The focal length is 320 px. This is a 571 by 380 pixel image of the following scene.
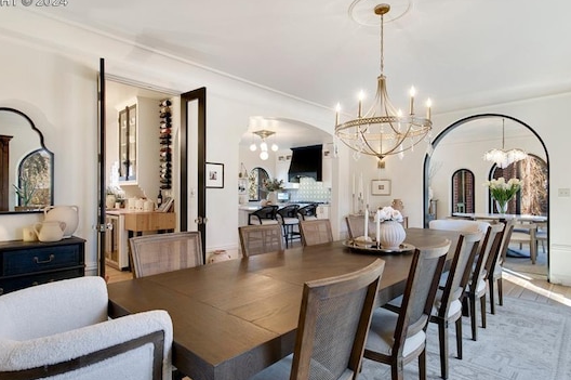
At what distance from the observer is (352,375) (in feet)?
4.02

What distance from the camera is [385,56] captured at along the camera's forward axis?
3.46 m

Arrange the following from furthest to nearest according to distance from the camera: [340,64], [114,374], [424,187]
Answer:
[424,187]
[340,64]
[114,374]

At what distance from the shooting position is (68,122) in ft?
9.39

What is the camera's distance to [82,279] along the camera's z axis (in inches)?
47.9

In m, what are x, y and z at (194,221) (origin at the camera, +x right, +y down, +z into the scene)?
(-1.09, 0.38, 3.76)

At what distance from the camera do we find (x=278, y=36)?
118 inches

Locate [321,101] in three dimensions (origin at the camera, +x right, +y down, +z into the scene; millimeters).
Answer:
(575, -1410, 5151)

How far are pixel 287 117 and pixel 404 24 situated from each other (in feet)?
8.22

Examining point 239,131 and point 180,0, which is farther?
point 239,131

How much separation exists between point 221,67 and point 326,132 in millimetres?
2632

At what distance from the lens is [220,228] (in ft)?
13.4

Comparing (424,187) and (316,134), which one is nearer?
(424,187)

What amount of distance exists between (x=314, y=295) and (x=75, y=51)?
3161 millimetres

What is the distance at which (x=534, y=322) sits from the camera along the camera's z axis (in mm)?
3097

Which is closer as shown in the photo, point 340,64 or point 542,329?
point 542,329

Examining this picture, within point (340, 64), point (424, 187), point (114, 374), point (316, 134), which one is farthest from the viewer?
point (316, 134)

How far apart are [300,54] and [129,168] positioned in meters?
3.36

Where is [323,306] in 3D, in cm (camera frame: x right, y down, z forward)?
(12, 35, 96)

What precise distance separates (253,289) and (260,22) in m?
2.26

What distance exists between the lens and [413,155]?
576 centimetres

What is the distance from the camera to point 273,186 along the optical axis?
32.3 feet

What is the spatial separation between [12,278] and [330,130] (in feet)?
16.1
